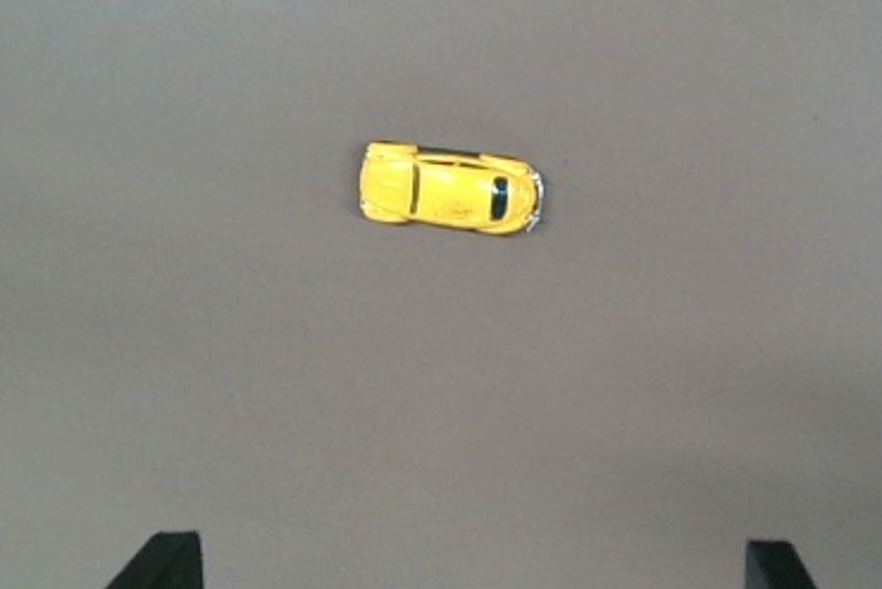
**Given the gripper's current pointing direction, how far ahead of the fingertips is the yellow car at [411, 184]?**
0.386 m

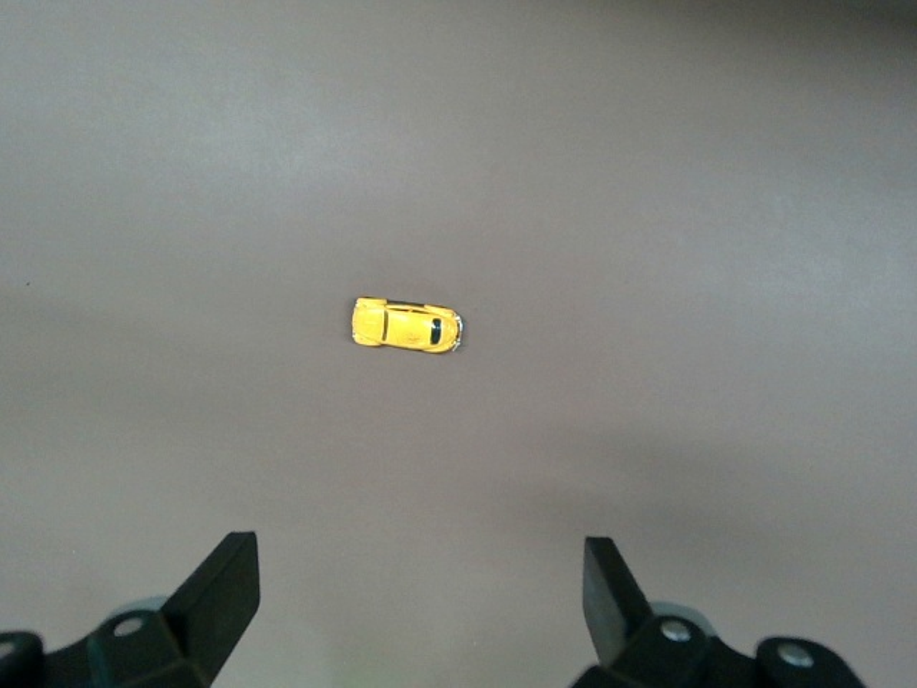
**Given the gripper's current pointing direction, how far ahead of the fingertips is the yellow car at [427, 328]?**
0.383 m

